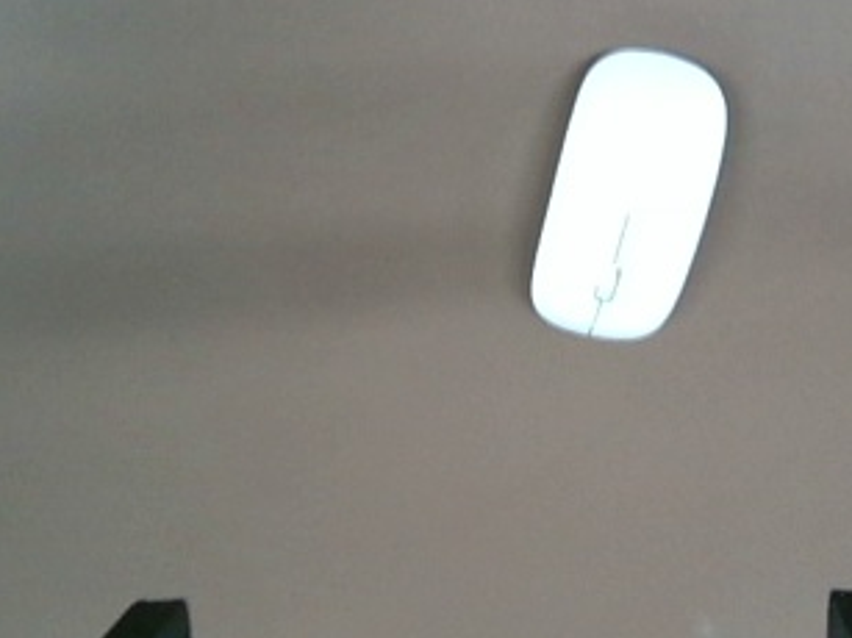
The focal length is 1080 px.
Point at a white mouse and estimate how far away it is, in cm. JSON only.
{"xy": [634, 190], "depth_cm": 40.2}
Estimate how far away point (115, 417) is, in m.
0.431
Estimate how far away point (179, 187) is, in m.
0.405
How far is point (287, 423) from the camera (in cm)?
43.7
